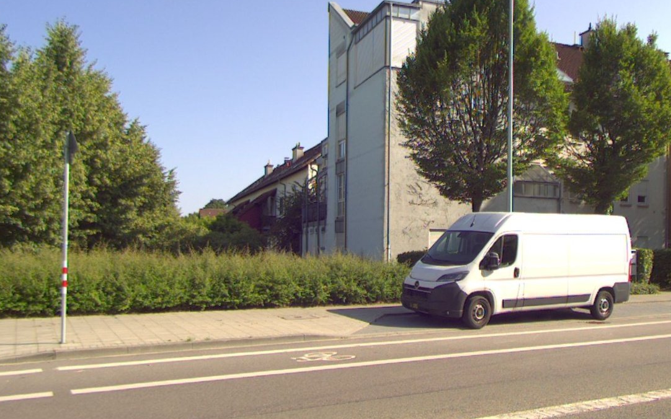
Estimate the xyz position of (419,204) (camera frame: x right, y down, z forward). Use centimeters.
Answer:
(347, -19, 2502)

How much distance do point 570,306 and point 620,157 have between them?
704cm

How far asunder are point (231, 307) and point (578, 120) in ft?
45.4

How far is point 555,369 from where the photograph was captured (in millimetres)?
7302

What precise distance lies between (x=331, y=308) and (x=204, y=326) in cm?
375

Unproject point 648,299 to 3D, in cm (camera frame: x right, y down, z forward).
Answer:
(947, 260, 1784)

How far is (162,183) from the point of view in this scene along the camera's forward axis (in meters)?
50.6

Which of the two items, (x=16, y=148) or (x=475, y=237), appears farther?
(x=16, y=148)

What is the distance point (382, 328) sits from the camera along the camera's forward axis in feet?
38.4

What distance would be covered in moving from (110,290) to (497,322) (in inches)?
327

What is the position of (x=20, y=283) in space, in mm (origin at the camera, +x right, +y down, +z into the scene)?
(-6339, 1448, 12586)

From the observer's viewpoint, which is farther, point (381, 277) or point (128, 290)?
point (381, 277)

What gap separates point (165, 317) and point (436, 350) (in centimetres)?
601

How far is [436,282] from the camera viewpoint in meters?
12.5

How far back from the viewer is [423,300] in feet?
41.7

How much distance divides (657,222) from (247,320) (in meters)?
26.5

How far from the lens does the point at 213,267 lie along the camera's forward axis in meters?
14.7

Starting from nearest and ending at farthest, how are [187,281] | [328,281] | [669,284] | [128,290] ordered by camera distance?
[128,290]
[187,281]
[328,281]
[669,284]

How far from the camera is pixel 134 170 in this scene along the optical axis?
89.0 ft

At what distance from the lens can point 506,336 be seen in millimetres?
10641

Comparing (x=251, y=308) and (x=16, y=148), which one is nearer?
(x=251, y=308)

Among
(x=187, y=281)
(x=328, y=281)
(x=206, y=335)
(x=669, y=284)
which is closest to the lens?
(x=206, y=335)

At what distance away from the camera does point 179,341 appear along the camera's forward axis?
9920 mm
